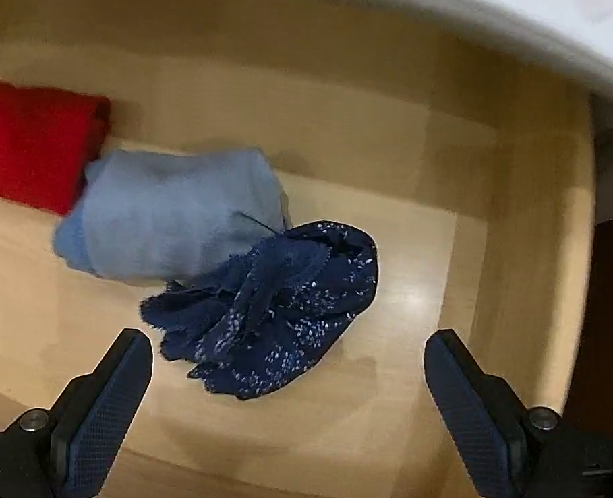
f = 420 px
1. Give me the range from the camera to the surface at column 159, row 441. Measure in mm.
196 millimetres
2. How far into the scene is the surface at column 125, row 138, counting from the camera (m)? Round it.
0.21 metres
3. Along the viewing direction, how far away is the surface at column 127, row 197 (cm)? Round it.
16 centimetres
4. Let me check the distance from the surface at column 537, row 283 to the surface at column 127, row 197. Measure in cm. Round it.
17 centimetres
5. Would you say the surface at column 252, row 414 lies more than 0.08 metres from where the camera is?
yep
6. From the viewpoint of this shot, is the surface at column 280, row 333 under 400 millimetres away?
yep
